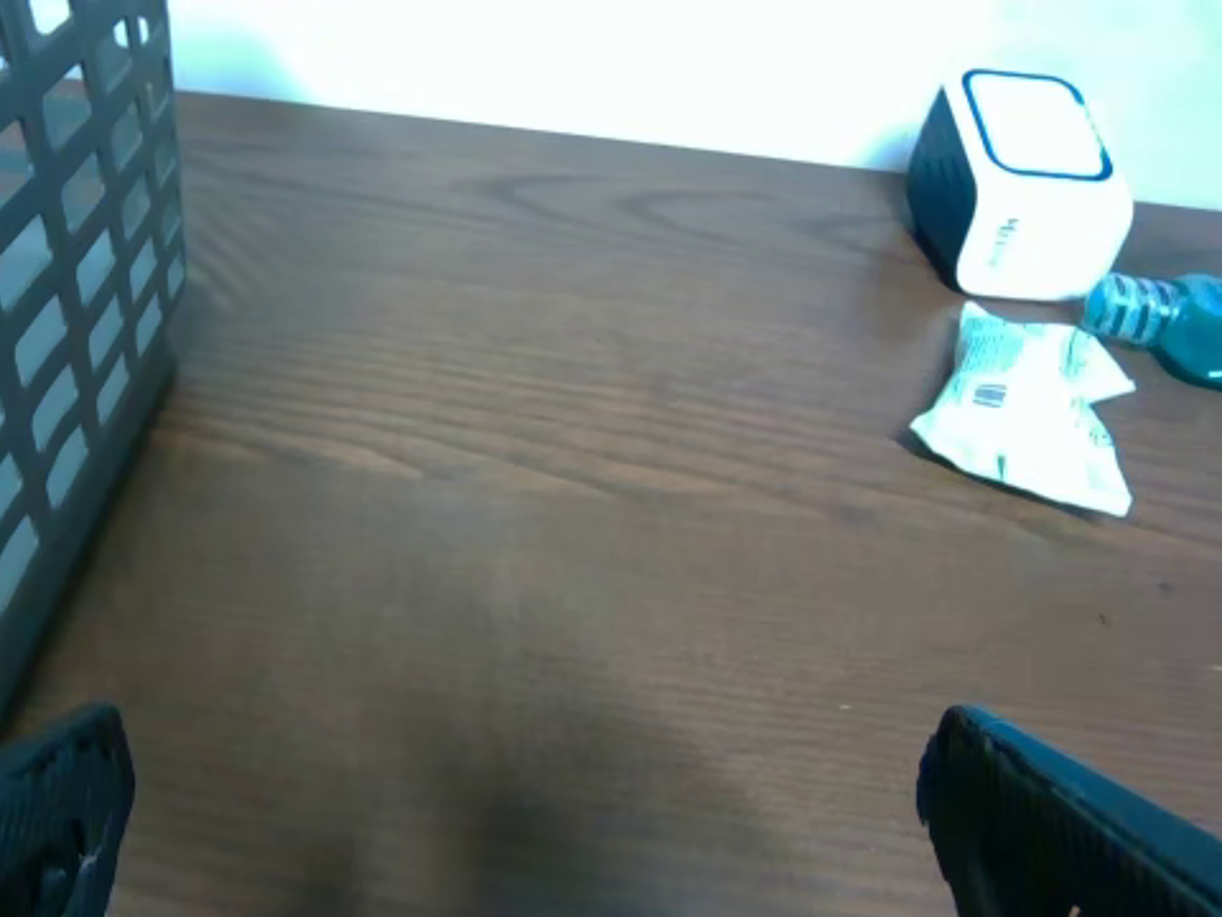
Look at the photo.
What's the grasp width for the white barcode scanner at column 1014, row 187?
That'd be about 117 mm.
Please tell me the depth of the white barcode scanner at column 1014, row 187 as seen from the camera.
Looks like 419 mm.
